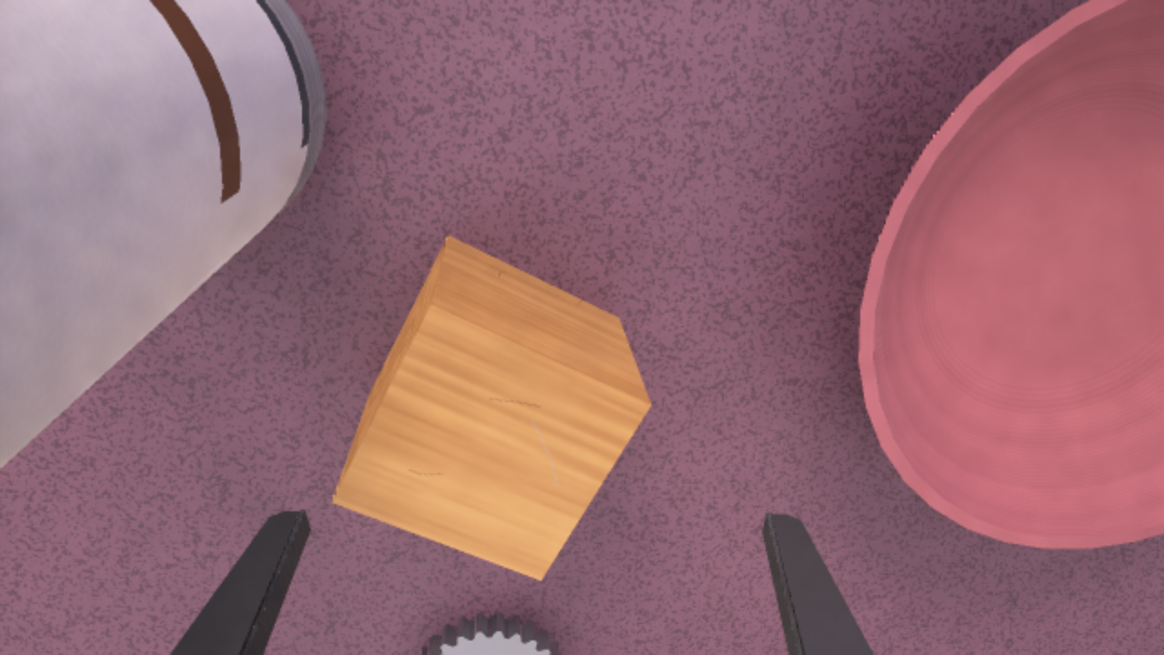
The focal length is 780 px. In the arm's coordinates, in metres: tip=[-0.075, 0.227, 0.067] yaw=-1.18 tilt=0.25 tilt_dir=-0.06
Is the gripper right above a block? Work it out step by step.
Block: at (493, 413)
Going straight down, the gripper lands at: (531, 461)
Gap right in the picture ≈ -0.006 m
Gap up in the picture ≈ 0.011 m
Picture right, in the arm's axes = (cos(yaw), sin(yaw)) = (cos(-1.18), sin(-1.18)) = (0.381, -0.925)
Picture up, in the arm's axes = (-sin(yaw), cos(yaw)) = (0.925, 0.381)
Move = gap right · picture right + gap up · picture up = -0.006 · (0.381, -0.925) + 0.011 · (0.925, 0.381) = (0.008, 0.010) m
Goal = tip + move = (-0.075, 0.227) + (0.008, 0.010) = (-0.067, 0.237) m
Length of the move = √(0.008² + 0.010²) = 0.013 m
Lined up (within 0.02 m)? 0.013 < 0.02, so yes
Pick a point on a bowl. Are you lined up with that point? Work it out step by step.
Bowl: at (1033, 293)
Going straight down, the gripper lands at: (531, 461)
Gap right in the picture ≈ 0.120 m
Gap up in the picture ≈ 0.015 m
Picture right, in the arm's axes = (cos(yaw), sin(yaw)) = (cos(-1.18), sin(-1.18)) = (0.381, -0.925)
Picture up, in the arm's axes = (-sin(yaw), cos(yaw)) = (0.925, 0.381)
Move = gap right · picture right + gap up · picture up = 0.120 · (0.381, -0.925) + 0.015 · (0.925, 0.381) = (0.060, -0.105) m
Goal = tip + move = (-0.075, 0.227) + (0.060, -0.105) = (-0.015, 0.122) m
Length of the move = √(0.060² + (-0.105)²) = 0.121 m
Lined up (within 0.02 m)? 0.121 ≥ 0.02, so no
